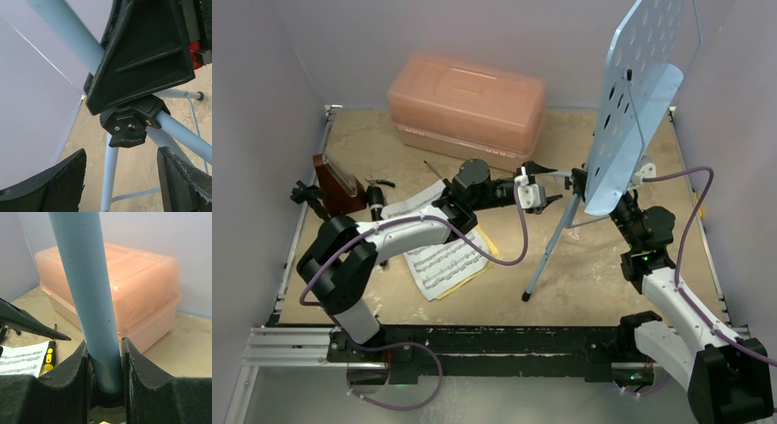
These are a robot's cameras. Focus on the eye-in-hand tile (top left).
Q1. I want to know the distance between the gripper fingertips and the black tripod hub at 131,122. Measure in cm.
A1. 2.9 centimeters.

